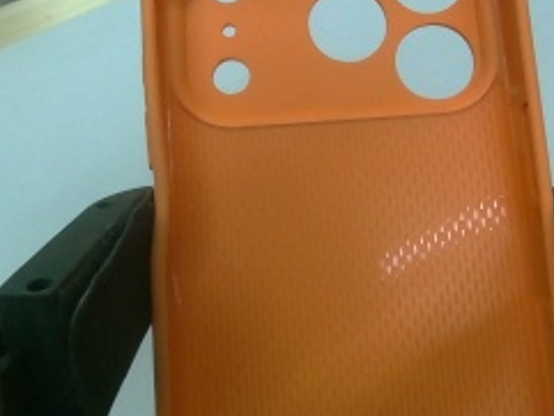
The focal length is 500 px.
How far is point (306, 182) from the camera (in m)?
0.088
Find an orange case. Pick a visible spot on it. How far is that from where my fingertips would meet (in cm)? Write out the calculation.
Where the fingertips would meet: pixel (347, 214), depth ≈ 11.2 cm
Orange case: pixel (359, 327), depth ≈ 8.4 cm
Forward = object depth - fingertip depth = 8.4 - 11.2 = -2.8 cm
Right of the fingertips ≈ -0.1 cm
Down from the fingertips ≈ 1.7 cm
Total distance = √(forward² + right² + down²) = √((-2.8)² + (-0.1)² + 1.7²) = 3.3 cm
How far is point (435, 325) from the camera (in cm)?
8.4
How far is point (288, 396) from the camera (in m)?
0.083
